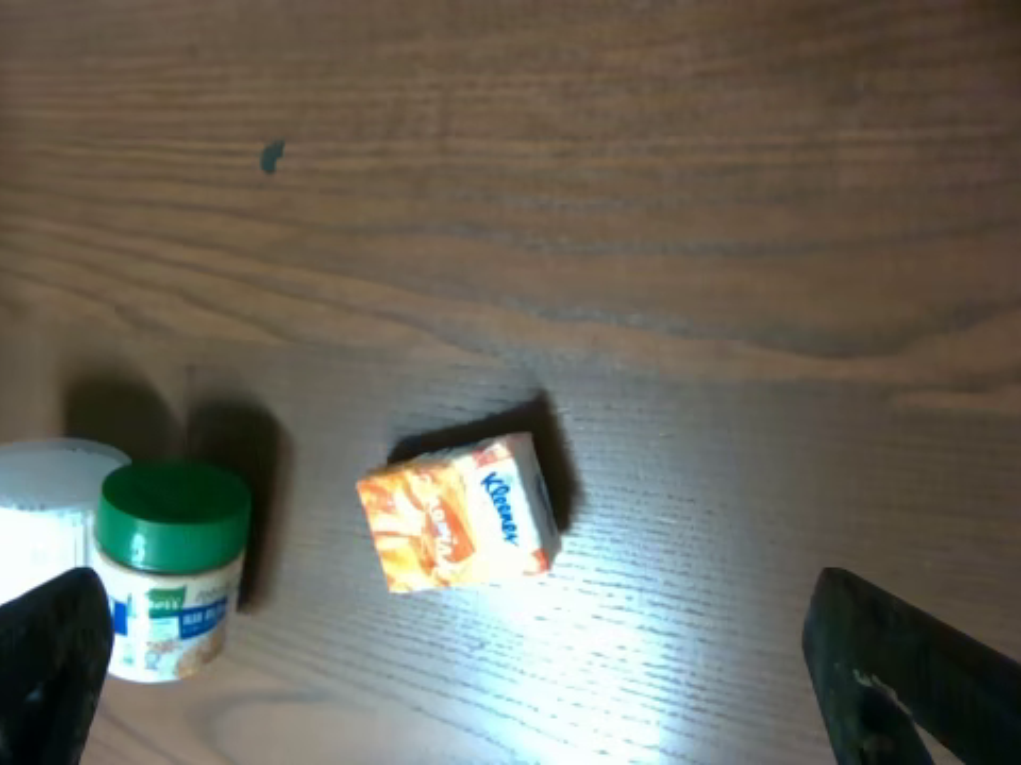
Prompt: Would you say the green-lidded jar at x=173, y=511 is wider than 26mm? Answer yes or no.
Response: Yes

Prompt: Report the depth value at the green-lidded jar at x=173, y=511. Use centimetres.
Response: Maybe 29.7cm.

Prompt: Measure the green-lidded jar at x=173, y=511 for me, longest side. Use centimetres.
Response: 9.7cm, roughly.

